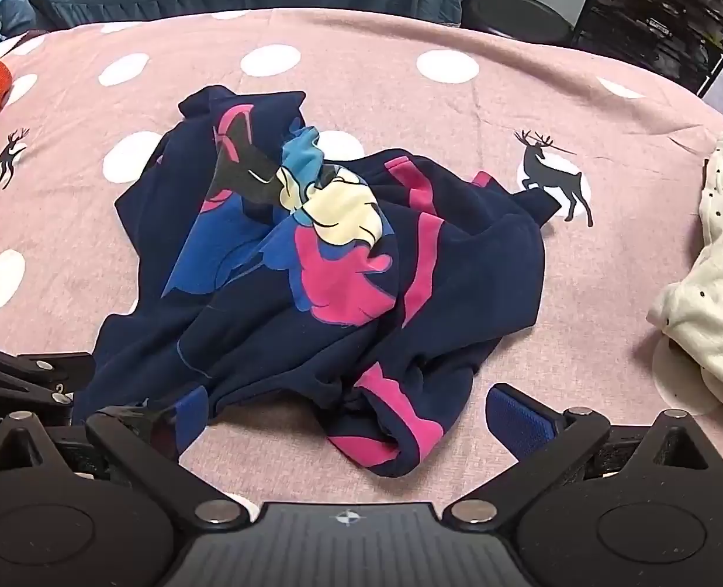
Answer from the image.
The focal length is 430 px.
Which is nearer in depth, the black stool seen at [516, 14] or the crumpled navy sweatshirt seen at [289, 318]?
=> The crumpled navy sweatshirt.
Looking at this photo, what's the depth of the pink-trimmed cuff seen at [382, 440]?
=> Approximately 24.9 centimeters.
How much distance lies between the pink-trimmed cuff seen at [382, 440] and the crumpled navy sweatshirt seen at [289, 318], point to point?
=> Approximately 9.6 centimeters.
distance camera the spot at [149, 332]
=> Approximately 28.6 centimeters.
